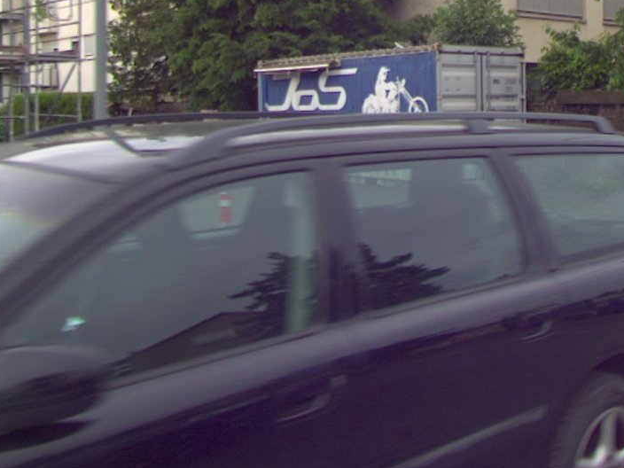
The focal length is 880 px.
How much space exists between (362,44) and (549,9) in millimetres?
5948

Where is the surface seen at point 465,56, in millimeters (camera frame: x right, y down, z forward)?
(2868, -3153, 15939)

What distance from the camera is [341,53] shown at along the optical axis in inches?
699

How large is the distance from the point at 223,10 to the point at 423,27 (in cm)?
548

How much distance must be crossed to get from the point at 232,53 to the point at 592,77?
9.10m

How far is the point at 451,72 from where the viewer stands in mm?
15731

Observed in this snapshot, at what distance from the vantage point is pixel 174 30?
77.7 ft

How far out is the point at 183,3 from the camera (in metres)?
24.6

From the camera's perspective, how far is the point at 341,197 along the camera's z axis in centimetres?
371

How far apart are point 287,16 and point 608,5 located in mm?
9656

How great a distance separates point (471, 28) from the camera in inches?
705

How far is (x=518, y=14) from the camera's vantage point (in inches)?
859

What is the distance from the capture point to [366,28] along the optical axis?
2102 cm

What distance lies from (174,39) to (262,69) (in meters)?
4.76

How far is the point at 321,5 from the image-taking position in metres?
20.1

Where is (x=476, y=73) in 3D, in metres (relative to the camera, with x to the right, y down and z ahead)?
(3.10, -2.89, 16.15)

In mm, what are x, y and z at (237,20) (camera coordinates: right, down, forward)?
(-1923, -5275, 22306)
